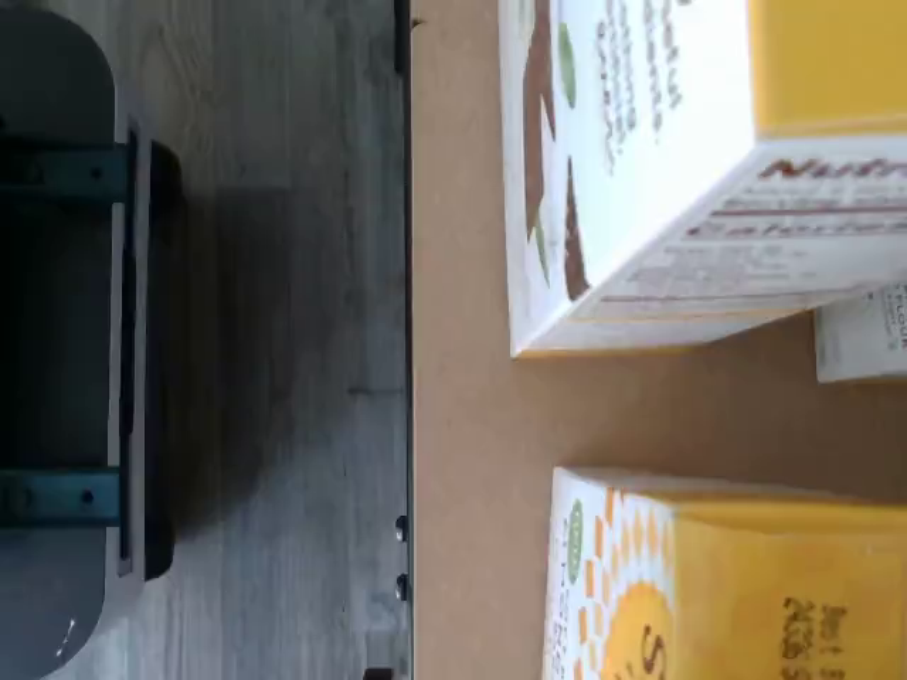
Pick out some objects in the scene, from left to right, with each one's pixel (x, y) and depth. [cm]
- white and yellow box: [649, 578]; 13.7 cm
- white and yellow box: [678, 172]; 8.3 cm
- yellow box: [829, 68]; 6.4 cm
- white and yellow box: [863, 337]; 23.4 cm

